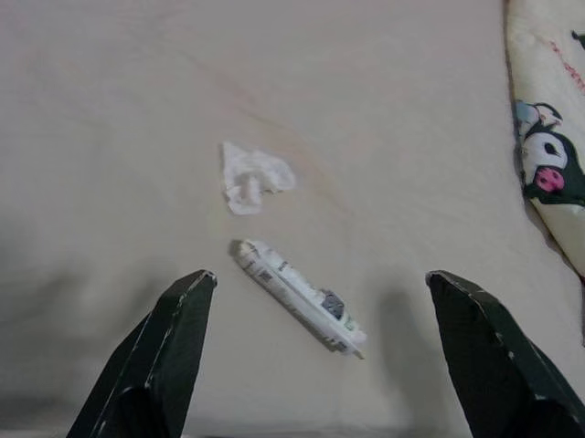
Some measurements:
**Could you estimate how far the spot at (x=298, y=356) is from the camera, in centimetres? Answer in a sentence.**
Looking through the camera, the spot at (x=298, y=356) is about 30 centimetres away.

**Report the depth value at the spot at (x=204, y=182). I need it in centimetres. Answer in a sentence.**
Measured from the camera, the spot at (x=204, y=182) is 31 centimetres away.

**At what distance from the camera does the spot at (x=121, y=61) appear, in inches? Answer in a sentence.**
From the lens, the spot at (x=121, y=61) is about 12 inches away.

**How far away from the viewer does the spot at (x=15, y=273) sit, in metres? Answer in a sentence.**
The spot at (x=15, y=273) has a depth from the camera of 0.23 metres.

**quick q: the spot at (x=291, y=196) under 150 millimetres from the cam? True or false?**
False

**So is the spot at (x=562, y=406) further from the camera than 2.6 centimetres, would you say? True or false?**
True

